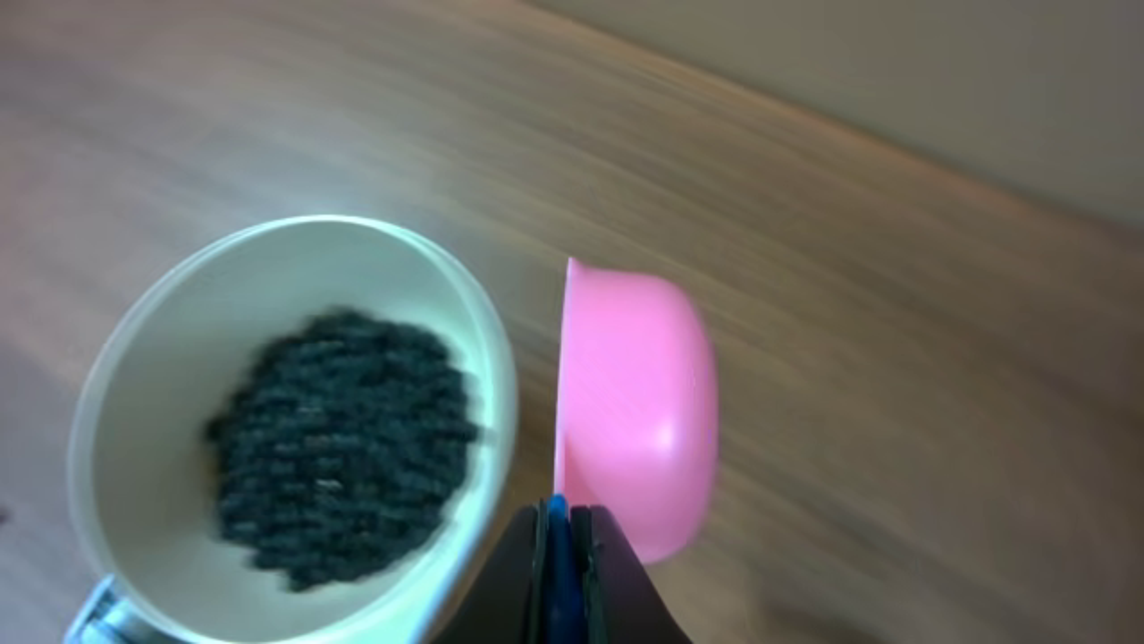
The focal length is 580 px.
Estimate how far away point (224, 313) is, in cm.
26.3
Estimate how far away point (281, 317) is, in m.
0.28
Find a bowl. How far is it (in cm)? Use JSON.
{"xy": [304, 265], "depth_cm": 26.7}
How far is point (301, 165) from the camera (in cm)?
38.6
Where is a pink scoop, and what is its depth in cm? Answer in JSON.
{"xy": [637, 403], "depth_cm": 12.1}
